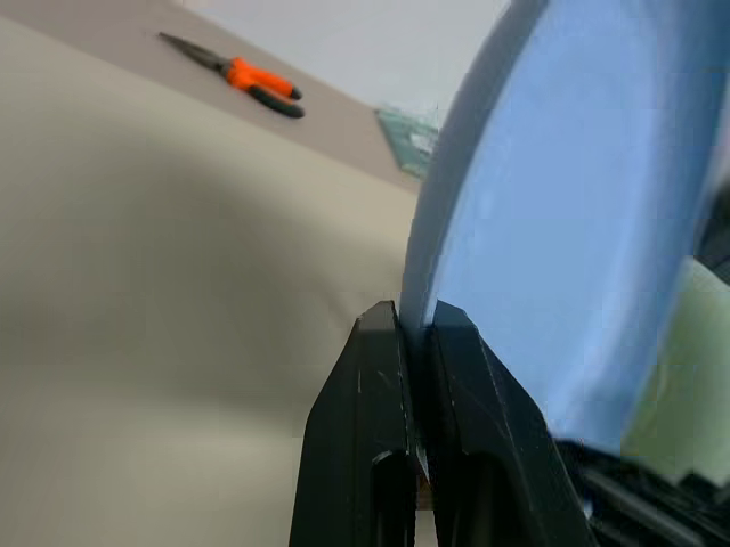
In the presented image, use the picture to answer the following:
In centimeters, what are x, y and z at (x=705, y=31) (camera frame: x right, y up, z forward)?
(12.9, 9.3, 16.9)

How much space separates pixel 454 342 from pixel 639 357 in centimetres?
18.7

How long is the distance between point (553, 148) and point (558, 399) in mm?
110

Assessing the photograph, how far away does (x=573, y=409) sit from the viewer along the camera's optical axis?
0.654ft

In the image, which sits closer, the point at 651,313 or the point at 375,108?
the point at 651,313

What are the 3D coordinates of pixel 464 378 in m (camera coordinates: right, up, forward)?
(0.015, -0.016, 0.068)

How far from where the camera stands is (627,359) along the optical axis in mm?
216

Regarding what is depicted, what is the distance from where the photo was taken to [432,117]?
76.1 cm

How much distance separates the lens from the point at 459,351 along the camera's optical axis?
0.072 metres

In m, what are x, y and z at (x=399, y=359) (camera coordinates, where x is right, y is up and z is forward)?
(0.005, -0.013, 0.071)

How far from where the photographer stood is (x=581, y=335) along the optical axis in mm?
205

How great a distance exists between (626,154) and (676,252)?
0.221 ft

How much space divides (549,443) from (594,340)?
0.170m

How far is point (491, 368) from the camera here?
0.070 meters

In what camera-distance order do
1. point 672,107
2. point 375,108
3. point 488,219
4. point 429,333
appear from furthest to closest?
point 375,108, point 672,107, point 488,219, point 429,333

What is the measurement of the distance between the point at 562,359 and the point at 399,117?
0.578 meters

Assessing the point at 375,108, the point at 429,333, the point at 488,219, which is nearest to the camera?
the point at 429,333

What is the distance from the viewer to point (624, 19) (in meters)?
0.143

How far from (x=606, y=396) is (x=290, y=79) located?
21.12 inches

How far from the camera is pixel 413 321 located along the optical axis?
3.12 inches

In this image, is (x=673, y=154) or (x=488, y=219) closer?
(x=488, y=219)

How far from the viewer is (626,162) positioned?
0.608 ft

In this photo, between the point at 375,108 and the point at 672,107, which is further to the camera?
the point at 375,108
